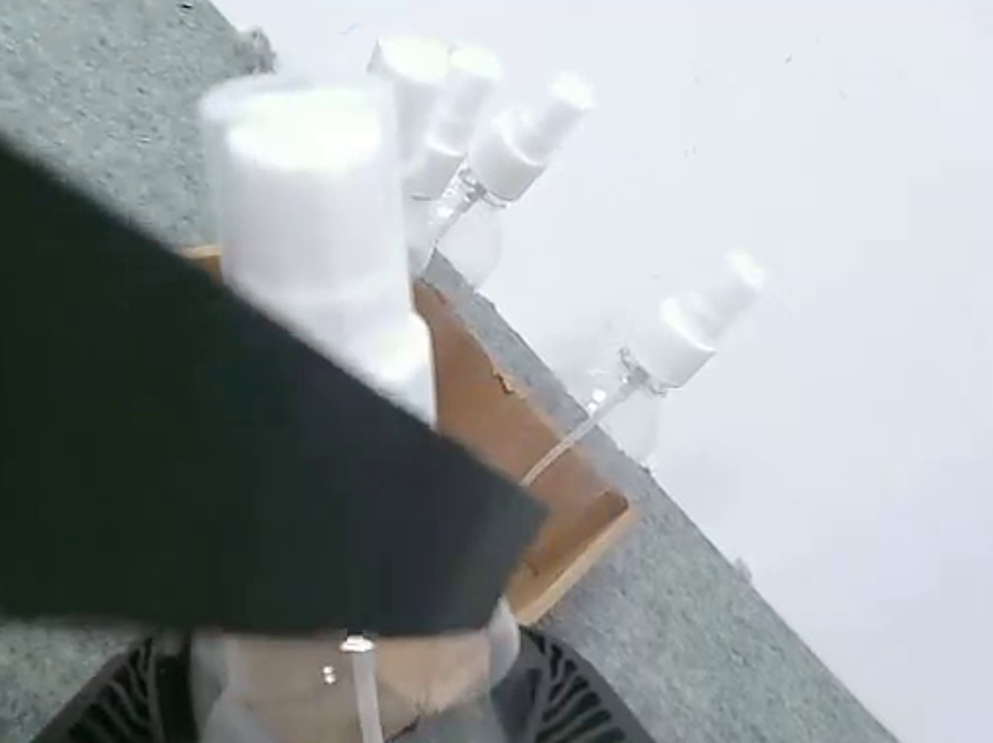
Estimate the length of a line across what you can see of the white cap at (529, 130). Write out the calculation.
Physical size ~ 1.8 cm
Edge pixels: (510, 112), (553, 152)
Apparent size = sqrt((553 - 510)**2 + (152 - 112)**2) = 59 px
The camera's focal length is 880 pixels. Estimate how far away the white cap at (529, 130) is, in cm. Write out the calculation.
Depth = focal length * physical size / apparent size = 880 * 1.8 / 59 = 26.8 cm
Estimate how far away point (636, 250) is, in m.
0.444
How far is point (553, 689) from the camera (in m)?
0.109
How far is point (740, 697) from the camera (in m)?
0.381
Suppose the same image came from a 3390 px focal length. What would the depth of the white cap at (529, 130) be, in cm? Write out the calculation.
Depth = focal length * physical size / apparent size = 3390 * 1.8 / 59 = 103.4 cm
